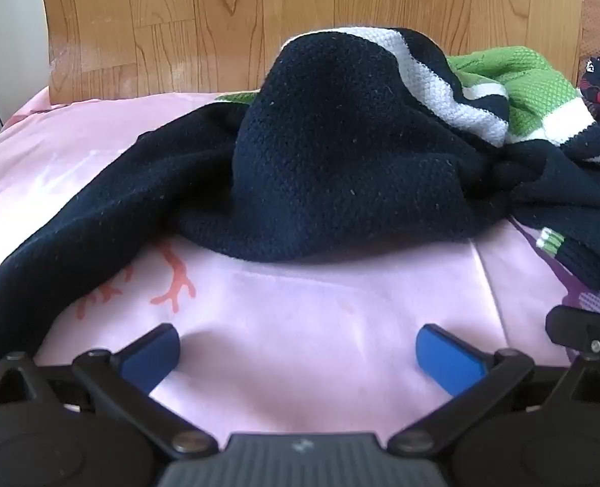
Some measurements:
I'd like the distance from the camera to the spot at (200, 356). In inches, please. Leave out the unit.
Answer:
5.9
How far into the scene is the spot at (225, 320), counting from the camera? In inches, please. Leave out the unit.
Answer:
6.5
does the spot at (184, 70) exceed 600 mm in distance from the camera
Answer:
No.
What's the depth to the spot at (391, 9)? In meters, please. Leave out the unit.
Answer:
0.375
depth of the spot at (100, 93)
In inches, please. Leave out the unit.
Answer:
16.5
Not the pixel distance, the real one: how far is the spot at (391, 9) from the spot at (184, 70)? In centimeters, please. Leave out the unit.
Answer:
26.5
